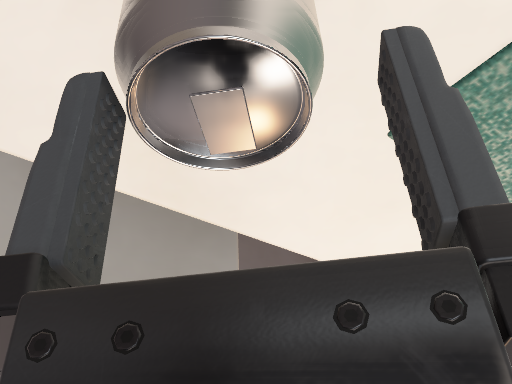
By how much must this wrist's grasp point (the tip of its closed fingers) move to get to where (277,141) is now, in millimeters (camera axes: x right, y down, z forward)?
(9, 16, 15)

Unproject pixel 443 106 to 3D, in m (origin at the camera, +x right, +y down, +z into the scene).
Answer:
(0.038, -0.017, 0.099)

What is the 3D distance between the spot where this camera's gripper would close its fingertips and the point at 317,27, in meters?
0.023

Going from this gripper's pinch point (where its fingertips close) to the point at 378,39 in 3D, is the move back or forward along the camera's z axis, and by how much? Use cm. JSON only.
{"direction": "forward", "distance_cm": 12.8}

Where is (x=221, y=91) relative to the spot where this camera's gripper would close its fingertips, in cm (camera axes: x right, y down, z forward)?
(-0.6, 0.5, -0.4)

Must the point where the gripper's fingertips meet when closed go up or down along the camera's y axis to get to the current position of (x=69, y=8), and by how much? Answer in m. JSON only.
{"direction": "up", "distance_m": 0.057}

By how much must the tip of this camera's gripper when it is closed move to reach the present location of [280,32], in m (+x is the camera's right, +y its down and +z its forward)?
(0.009, -0.007, -0.012)

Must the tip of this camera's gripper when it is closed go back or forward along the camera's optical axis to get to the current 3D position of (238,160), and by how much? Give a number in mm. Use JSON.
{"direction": "forward", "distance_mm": 19}

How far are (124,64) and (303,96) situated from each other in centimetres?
4.6

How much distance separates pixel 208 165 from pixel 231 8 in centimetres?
4.9

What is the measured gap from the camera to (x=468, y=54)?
26.5 cm

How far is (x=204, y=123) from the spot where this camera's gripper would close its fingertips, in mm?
17

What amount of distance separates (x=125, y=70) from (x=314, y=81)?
0.049 meters

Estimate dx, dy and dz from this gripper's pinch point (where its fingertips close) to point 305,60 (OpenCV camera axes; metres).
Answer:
(0.015, -0.002, -0.006)

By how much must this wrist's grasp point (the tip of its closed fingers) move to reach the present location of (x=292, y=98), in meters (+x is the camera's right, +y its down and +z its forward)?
(0.013, 0.006, 0.000)

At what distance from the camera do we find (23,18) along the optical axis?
0.236m

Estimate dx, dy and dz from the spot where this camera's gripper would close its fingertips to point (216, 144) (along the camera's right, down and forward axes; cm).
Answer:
(-0.8, 1.7, 1.2)

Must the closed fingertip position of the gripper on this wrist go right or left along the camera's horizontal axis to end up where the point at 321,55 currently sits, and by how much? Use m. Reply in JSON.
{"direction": "right", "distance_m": 0.021}

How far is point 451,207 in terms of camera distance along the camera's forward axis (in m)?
0.086

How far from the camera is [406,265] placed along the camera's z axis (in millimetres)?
69
